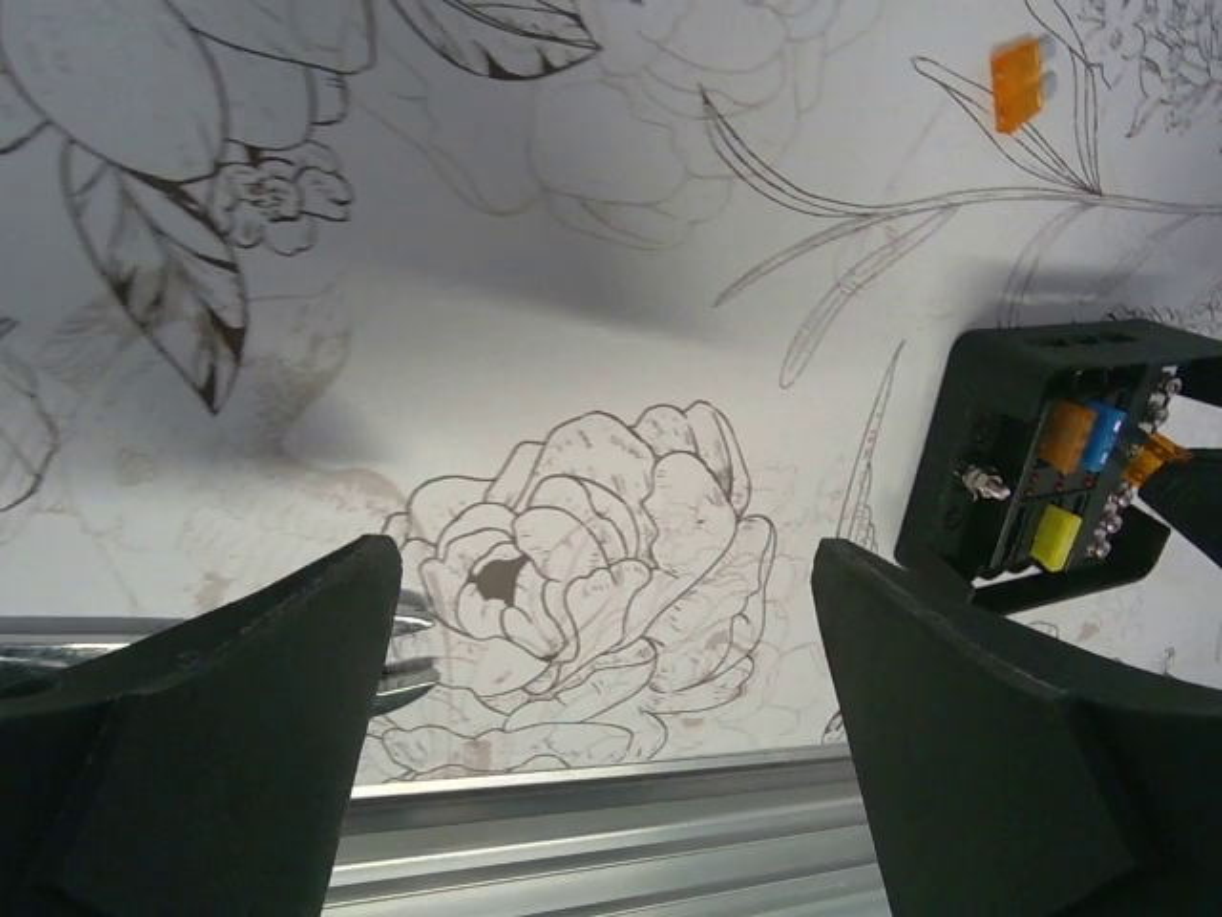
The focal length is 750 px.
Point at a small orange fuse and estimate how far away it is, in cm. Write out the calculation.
Pixel: (1016, 62)
Endpoints: (1015, 43), (1019, 129)
Size in pixels = sqrt((1019 - 1015)**2 + (129 - 43)**2) = 86 px
Actual size ~ 2.0 cm
Distance from the camera = focal length * actual size / size in pixels = 750 * 2.0 / 86 = 17.4 cm
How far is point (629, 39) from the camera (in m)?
0.15
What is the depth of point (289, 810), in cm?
10.2
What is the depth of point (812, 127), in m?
0.17
